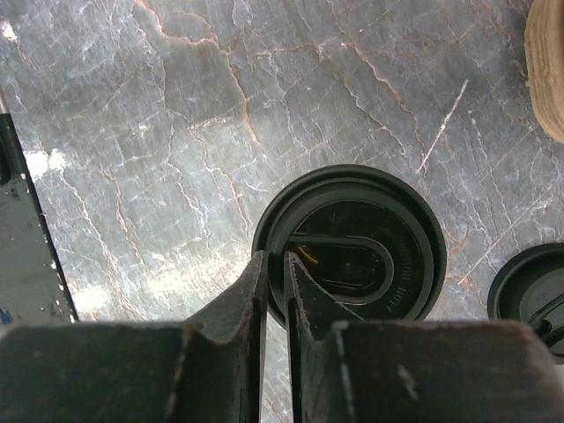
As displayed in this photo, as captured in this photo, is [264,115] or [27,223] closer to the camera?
[264,115]

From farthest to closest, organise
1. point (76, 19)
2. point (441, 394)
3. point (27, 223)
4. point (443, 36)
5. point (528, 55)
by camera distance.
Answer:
point (27, 223), point (76, 19), point (443, 36), point (528, 55), point (441, 394)

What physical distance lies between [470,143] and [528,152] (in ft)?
0.130

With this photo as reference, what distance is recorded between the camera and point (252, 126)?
250 millimetres

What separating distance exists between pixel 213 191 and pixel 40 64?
0.533 ft

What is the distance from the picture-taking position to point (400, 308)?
0.496 feet

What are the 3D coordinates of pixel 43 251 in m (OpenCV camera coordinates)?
(-0.194, 0.032, 0.280)

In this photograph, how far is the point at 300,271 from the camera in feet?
0.398

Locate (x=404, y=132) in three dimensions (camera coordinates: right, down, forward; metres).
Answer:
(0.087, -0.056, 0.240)

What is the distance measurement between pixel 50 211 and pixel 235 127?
0.546 feet

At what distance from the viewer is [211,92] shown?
9.79 inches

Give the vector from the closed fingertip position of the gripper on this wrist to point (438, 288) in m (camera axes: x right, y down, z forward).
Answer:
(0.073, 0.014, 0.005)

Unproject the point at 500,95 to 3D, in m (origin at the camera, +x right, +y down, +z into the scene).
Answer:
(0.149, -0.079, 0.231)

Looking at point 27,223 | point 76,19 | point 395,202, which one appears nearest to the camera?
point 395,202

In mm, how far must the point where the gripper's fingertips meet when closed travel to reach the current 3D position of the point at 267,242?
10

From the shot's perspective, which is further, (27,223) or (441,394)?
(27,223)

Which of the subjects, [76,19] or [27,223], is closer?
[76,19]

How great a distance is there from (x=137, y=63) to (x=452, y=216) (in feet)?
0.833

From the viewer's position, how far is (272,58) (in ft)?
0.790

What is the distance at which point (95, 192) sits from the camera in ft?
0.883

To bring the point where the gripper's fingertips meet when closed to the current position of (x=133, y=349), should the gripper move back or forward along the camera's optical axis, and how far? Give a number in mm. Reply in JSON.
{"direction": "back", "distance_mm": 113}

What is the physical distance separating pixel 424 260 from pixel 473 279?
0.136m

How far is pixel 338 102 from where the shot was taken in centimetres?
24.1

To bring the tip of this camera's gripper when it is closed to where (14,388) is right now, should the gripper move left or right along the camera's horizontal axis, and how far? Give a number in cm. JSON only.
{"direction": "left", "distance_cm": 2.2}

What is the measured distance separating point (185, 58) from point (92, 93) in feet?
0.253

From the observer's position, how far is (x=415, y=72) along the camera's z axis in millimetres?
234

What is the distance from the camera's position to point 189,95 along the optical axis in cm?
25.0
